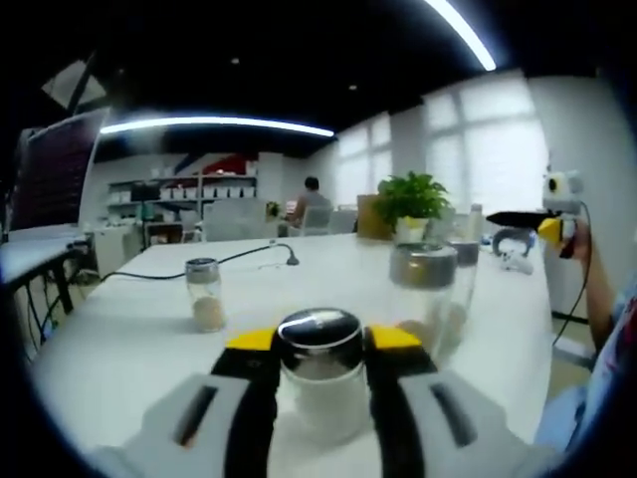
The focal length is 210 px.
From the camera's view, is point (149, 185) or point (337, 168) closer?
point (149, 185)

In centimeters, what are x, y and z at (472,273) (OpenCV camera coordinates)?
(15.9, 4.0, 18.0)

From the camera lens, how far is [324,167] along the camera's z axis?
16.296ft

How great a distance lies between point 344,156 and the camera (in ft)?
13.799

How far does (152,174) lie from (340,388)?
552.8cm

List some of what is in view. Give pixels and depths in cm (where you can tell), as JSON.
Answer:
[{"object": "desk", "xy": [129, 339]}, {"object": "seasoning bottle", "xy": [320, 370], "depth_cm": 8.9}]

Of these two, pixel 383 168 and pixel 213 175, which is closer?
pixel 383 168

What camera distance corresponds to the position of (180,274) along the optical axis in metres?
0.405

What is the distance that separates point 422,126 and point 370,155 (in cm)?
120.3

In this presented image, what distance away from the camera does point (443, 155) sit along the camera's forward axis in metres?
2.262

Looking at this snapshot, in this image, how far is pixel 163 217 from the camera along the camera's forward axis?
12.703 feet

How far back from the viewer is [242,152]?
4.767m

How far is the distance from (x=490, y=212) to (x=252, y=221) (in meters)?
2.455

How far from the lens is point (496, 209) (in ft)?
5.641

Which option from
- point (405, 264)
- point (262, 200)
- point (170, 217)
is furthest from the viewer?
point (170, 217)

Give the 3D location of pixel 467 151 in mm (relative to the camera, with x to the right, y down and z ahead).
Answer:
(1750, -1031, 1943)

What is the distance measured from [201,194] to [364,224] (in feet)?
14.827

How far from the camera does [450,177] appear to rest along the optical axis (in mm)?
2214
